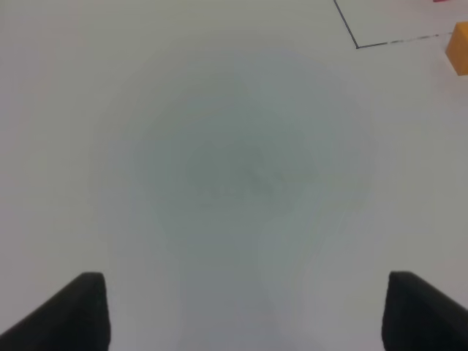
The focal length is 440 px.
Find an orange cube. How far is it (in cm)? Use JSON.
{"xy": [457, 49], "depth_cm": 48.7}
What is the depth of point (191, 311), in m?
0.354
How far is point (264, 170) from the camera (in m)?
0.428
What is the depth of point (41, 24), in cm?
58.2
